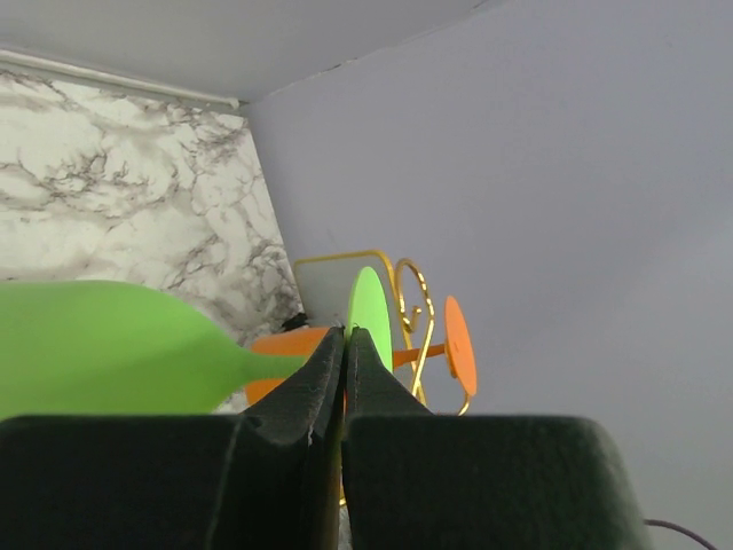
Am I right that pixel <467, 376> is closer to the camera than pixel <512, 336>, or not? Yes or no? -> yes
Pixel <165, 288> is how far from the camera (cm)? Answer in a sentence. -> That's 52.9 cm.
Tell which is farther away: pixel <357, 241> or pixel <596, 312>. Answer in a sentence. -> Pixel <357, 241> is further.
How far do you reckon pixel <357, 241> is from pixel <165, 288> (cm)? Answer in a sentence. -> My estimate is 35.4 cm.
